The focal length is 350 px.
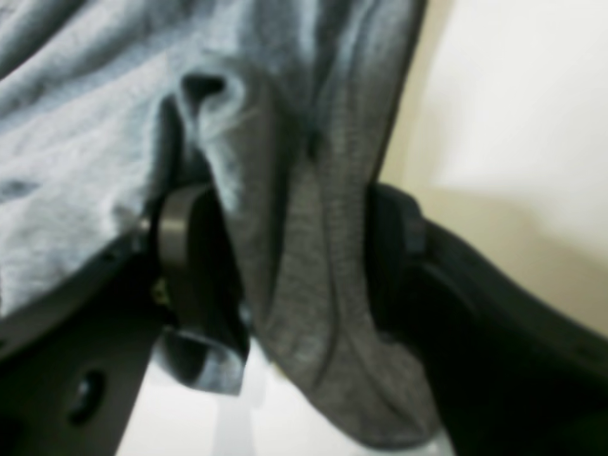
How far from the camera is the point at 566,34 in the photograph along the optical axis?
10.1 cm

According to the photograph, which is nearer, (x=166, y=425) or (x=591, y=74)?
(x=591, y=74)

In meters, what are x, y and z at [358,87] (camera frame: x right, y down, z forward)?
(0.017, -0.046, 0.114)

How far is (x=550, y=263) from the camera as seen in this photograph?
0.10 meters

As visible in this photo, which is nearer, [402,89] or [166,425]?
[402,89]

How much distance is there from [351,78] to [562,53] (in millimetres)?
60

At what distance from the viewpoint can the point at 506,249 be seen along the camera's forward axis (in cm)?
10.3

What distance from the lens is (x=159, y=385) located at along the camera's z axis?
0.522 ft

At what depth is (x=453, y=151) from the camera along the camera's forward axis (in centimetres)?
11.2

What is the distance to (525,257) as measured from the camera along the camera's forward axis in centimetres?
10.1

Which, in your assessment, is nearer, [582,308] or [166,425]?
[582,308]

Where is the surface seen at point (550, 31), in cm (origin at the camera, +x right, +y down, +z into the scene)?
(7.1, -5.7, 10.3)

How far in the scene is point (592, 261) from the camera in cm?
9.5

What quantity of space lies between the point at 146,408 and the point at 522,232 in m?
0.17

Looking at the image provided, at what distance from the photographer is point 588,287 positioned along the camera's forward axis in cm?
9.5

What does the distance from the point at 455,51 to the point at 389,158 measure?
0.132 ft

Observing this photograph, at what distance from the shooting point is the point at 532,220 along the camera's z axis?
101mm

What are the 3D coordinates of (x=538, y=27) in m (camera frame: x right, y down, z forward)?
(0.068, -0.059, 0.104)

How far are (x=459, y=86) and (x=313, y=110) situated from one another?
0.153ft

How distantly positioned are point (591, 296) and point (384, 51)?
0.09 metres
